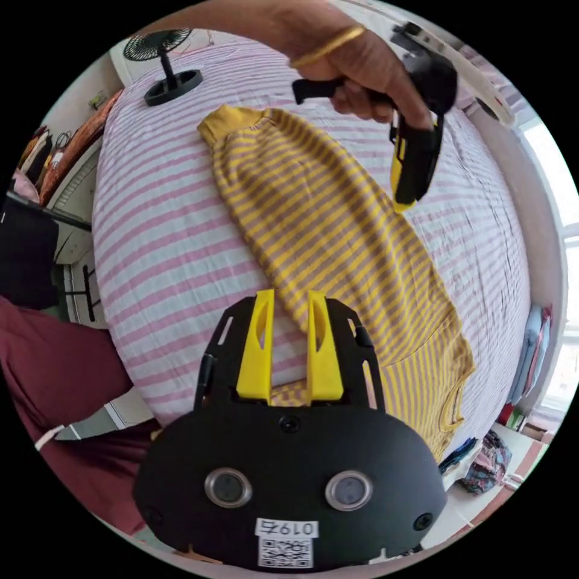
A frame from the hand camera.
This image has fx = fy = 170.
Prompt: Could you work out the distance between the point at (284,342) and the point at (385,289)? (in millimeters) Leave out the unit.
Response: 179

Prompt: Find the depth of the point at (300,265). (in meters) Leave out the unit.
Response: 0.232

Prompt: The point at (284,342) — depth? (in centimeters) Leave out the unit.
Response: 23.9

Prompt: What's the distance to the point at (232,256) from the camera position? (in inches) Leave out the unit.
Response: 9.0

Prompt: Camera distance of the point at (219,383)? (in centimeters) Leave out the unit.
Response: 6.1

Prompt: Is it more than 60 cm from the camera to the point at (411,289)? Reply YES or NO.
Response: NO

